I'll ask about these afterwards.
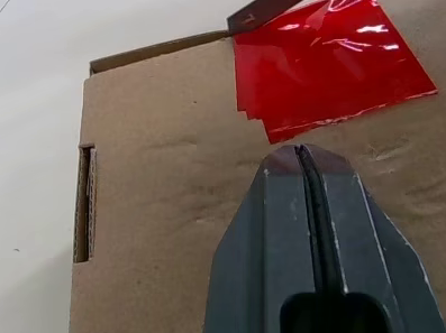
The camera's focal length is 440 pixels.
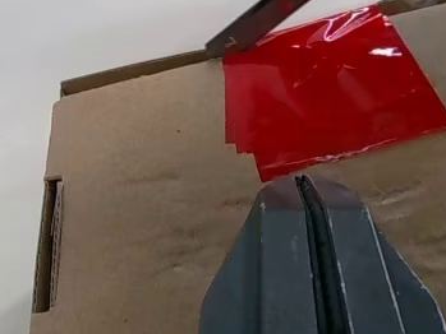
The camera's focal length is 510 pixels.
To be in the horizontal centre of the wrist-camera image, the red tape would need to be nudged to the left.
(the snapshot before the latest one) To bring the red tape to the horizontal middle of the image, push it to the left.
